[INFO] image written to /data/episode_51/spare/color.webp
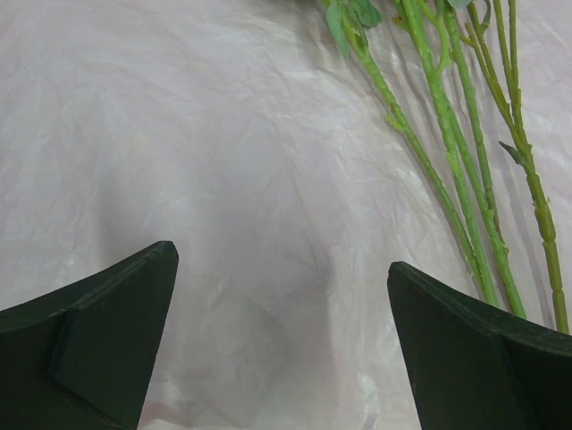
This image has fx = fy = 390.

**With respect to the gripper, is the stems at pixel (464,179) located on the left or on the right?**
Right

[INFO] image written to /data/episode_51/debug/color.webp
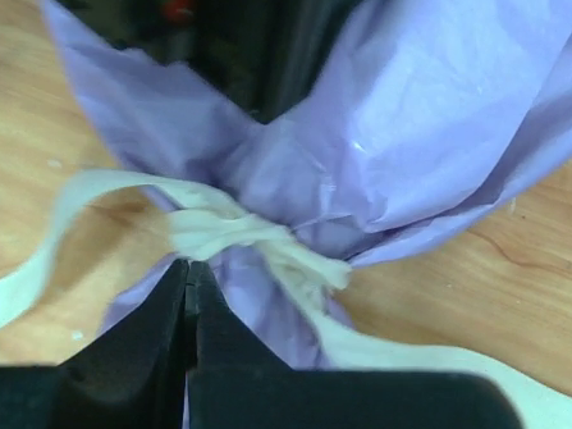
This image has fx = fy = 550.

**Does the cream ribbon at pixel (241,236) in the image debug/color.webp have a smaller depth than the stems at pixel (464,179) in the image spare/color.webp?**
Yes

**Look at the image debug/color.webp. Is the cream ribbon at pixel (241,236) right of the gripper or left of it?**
Right

